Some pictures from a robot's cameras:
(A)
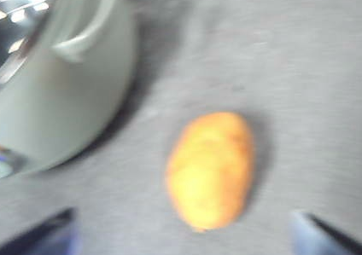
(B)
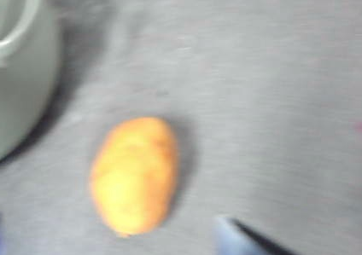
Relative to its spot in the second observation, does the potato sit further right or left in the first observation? right
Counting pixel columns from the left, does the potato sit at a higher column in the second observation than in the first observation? no
